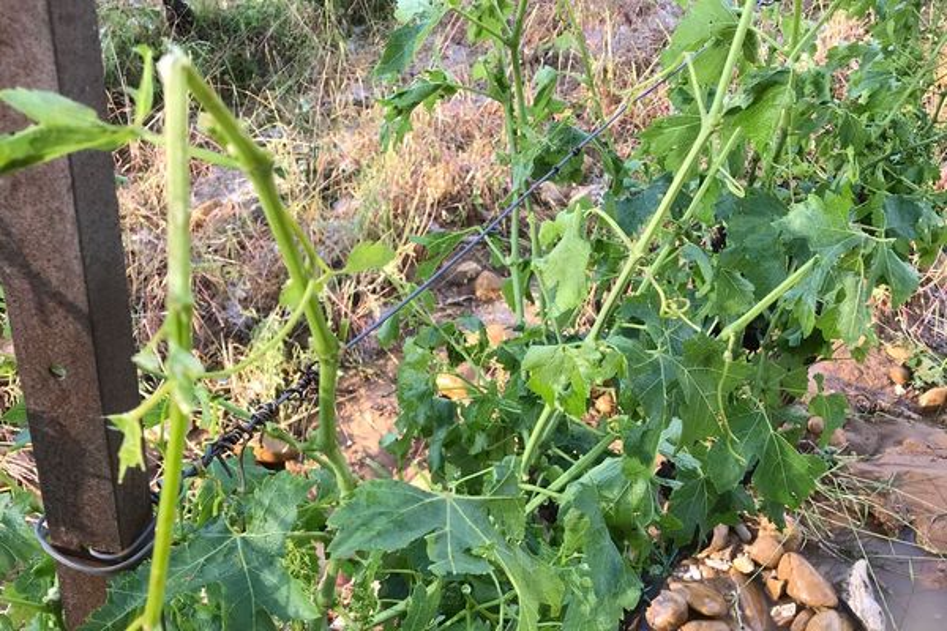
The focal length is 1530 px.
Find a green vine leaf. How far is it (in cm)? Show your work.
Position in the image: (564, 261)
Edge pixels: (564, 313), (567, 212)
Size in pixels = √((567 − 564)² + (313 − 212)²) = 101 px
True size ≈ 10.0 cm
Distance = focal length × true size ÷ size in pixels = 1530 × 10.0 ÷ 101 = 151.5 cm
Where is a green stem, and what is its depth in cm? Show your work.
Position in the image: (292, 264)
Edge pixels: (191, 68), (352, 488)
Size in pixels = √((352 − 191)² + (488 − 68)²) = 450 px
True size ≈ 32.2 cm
Distance = focal length × true size ÷ size in pixels = 1530 × 32.2 ÷ 450 = 109.5 cm
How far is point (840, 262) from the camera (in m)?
1.605
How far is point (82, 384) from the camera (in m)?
1.299
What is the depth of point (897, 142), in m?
2.250
